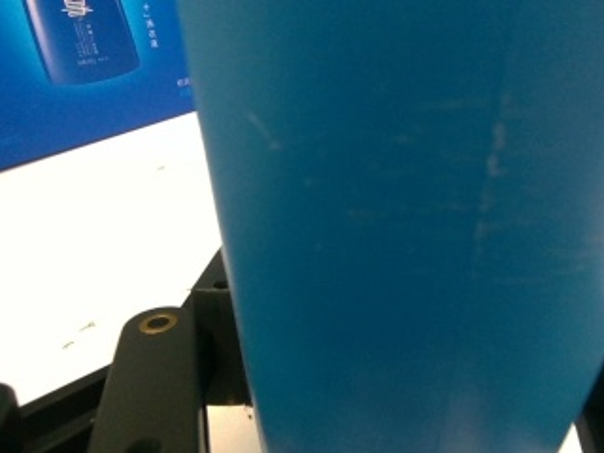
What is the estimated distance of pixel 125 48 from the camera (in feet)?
1.08

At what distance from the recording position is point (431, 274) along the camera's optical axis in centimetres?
4.3

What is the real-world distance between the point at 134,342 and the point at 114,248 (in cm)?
16.7

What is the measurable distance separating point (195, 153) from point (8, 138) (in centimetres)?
12.4

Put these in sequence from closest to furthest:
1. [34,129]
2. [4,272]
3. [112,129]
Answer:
[4,272]
[34,129]
[112,129]

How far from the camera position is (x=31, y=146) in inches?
12.28

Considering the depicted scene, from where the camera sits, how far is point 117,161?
31.4 cm

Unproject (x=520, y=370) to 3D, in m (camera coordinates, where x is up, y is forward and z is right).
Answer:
(-0.019, 0.051, 0.028)

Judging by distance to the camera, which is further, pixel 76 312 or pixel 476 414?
pixel 76 312

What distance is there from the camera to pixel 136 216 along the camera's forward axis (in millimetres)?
250

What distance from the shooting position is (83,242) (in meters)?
0.23

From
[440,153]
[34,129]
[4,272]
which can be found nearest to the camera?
[440,153]

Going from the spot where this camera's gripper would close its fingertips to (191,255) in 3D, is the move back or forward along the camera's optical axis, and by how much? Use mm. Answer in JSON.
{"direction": "forward", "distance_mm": 105}

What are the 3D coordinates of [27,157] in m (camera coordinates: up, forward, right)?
(0.050, 0.313, -0.198)

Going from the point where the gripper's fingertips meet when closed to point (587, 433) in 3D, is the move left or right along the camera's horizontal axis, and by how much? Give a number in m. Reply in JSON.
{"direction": "right", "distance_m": 0.030}

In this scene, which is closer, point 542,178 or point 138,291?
point 542,178

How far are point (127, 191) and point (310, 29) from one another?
266 mm

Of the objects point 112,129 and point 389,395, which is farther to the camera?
point 112,129

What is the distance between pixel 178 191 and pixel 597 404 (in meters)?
0.25

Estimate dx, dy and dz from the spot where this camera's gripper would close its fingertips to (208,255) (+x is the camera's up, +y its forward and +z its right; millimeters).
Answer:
(-9, 104, -66)

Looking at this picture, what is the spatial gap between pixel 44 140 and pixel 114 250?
0.15 metres

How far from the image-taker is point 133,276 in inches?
8.10

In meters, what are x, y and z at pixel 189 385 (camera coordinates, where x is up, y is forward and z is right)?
(-0.024, 0.063, -0.017)

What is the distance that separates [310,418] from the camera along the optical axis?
0.199 ft

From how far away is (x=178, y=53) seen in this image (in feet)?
1.18

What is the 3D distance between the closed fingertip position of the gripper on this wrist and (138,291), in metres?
0.13
